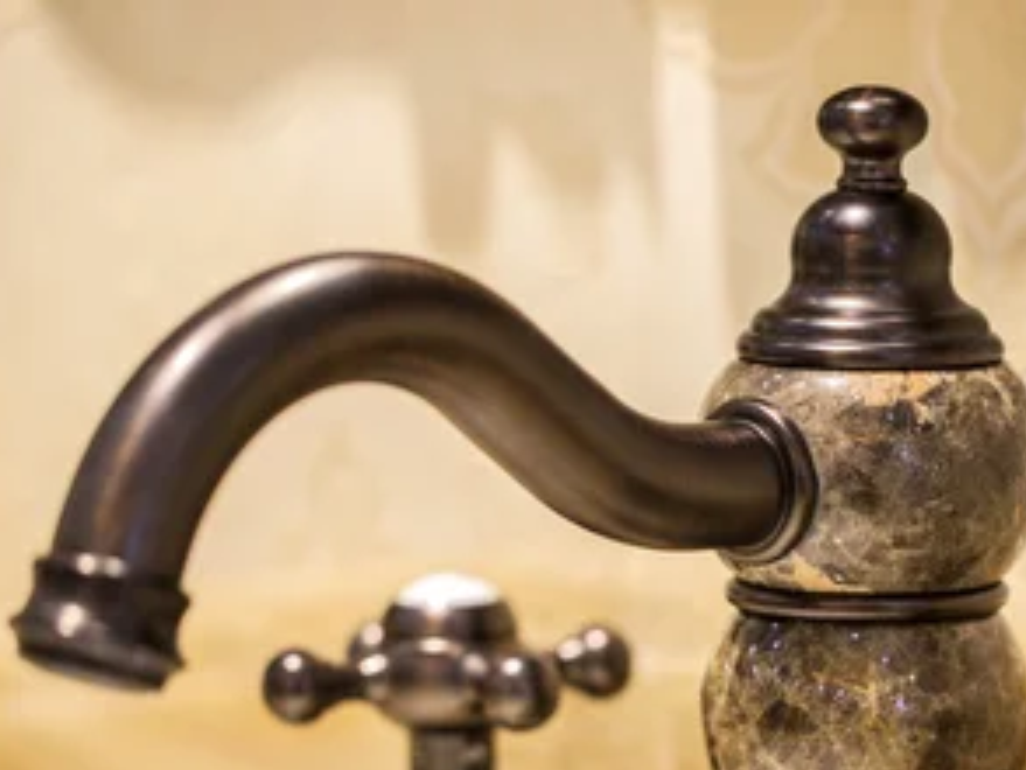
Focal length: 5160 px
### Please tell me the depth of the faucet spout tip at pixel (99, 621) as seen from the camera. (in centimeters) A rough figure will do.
The camera depth at the faucet spout tip at pixel (99, 621) is 71 centimeters.

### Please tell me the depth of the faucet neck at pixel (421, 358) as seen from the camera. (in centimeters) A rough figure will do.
The camera depth at the faucet neck at pixel (421, 358) is 77 centimeters.

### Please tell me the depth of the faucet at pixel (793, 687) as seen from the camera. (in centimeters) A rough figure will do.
The camera depth at the faucet at pixel (793, 687) is 84 centimeters.

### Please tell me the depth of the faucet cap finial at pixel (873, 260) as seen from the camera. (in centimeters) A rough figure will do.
The camera depth at the faucet cap finial at pixel (873, 260) is 84 centimeters.

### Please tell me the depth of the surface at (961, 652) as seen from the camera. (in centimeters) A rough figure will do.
The camera depth at the surface at (961, 652) is 85 centimeters.

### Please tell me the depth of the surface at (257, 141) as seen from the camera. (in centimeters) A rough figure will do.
The camera depth at the surface at (257, 141) is 102 centimeters.

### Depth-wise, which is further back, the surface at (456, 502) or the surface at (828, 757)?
Of the surface at (456, 502) and the surface at (828, 757), the one sitting further away is the surface at (456, 502).

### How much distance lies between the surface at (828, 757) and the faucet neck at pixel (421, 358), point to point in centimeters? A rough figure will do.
Measured in 3D, the distance from the surface at (828, 757) to the faucet neck at pixel (421, 358) is 11 centimeters.

